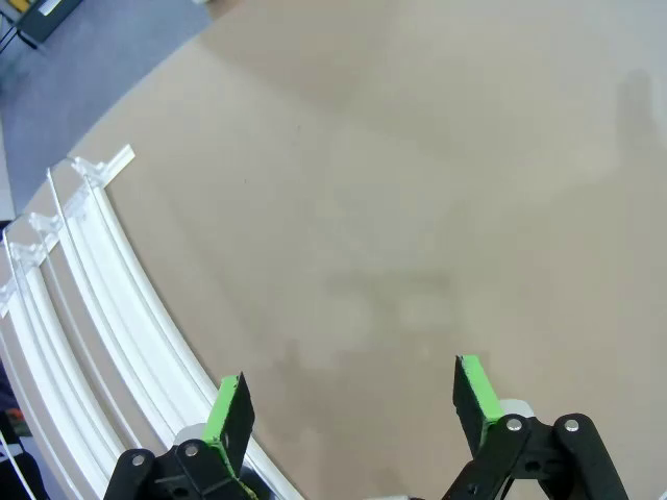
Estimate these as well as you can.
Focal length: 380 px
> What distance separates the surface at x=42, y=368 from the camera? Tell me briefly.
The camera is 11 inches from the surface at x=42, y=368.
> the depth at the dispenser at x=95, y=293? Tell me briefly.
Close to 11 inches.
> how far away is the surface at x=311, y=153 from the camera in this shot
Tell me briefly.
About 11 inches from the camera.
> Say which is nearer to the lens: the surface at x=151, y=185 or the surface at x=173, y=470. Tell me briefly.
It's the surface at x=173, y=470.
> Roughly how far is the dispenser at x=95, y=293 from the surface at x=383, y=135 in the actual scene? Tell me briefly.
The distance is about 10 inches.
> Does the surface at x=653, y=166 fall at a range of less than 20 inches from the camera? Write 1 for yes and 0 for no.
1
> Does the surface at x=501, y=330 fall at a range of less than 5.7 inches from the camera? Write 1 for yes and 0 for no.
0
